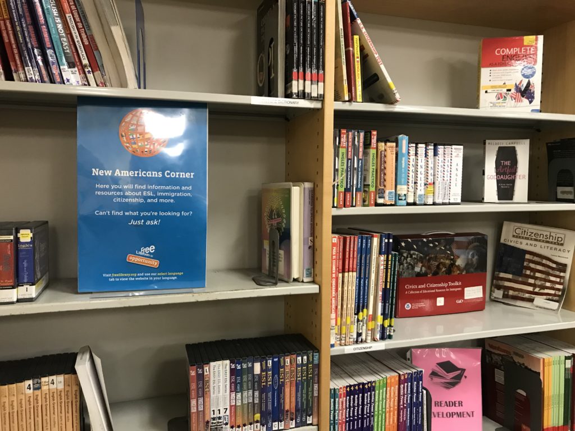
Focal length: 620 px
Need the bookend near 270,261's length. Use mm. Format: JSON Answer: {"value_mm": 154}
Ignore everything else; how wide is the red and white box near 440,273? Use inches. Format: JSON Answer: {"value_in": 11.3}
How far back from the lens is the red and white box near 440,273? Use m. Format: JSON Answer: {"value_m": 1.930}
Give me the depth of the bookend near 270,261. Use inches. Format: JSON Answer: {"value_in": 67.1}
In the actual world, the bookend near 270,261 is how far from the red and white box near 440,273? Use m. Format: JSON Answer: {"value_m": 0.568}
